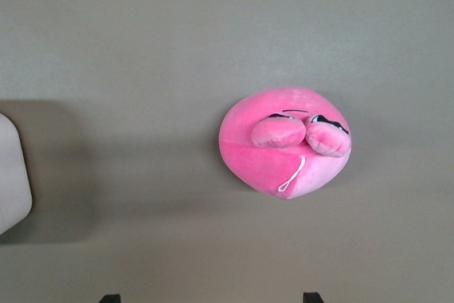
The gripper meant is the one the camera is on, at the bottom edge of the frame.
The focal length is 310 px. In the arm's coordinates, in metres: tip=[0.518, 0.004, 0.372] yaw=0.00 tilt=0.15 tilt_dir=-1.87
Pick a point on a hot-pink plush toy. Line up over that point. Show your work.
Hot-pink plush toy: at (284, 139)
Going straight down, the gripper lands at: (232, 173)
Error right in the image ~ 0.060 m
Error up in the image ~ 0.064 m
Image right, in the arm's axes = (cos(yaw), sin(yaw)) = (cos(0.00), sin(0.00)) = (1.000, 0.000)
Image up, in the arm's axes = (-sin(yaw), cos(yaw)) = (0.000, 1.000)
Move = error right * image right + error up * image up = 0.060 * (1.000, 0.000) + 0.064 * (0.000, 1.000) = (0.060, 0.064) m
Goal = tip + move = (0.518, 0.004) + (0.060, 0.064) = (0.578, 0.068) m
Distance to move = sqrt(0.060**2 + 0.064**2) = 0.088 m
Lined up before the move (within 0.02 m)? 0.088 >= 0.02, so no
